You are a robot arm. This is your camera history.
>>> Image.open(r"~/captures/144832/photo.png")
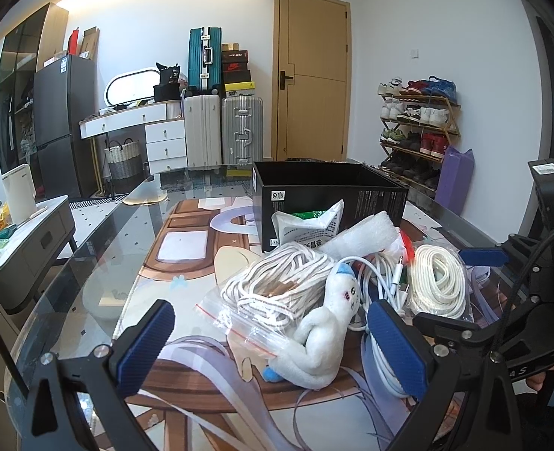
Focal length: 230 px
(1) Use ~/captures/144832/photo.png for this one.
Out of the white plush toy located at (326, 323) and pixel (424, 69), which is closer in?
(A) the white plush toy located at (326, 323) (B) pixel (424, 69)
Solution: (A) the white plush toy located at (326, 323)
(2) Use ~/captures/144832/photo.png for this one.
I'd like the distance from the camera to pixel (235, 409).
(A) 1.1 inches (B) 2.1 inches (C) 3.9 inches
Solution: (C) 3.9 inches
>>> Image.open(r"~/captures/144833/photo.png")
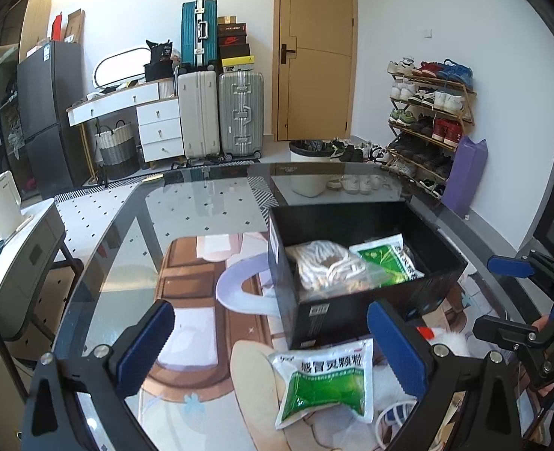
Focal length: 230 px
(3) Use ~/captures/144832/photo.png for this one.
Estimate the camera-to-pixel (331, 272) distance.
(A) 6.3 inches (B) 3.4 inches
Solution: (A) 6.3 inches
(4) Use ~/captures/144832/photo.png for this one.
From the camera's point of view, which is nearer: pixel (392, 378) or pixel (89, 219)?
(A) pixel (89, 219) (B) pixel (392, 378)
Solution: (B) pixel (392, 378)
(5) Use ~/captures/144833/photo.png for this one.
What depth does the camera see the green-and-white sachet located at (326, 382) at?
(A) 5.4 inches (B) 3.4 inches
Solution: (A) 5.4 inches
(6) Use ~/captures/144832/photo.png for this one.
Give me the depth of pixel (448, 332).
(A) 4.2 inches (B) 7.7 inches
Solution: (A) 4.2 inches
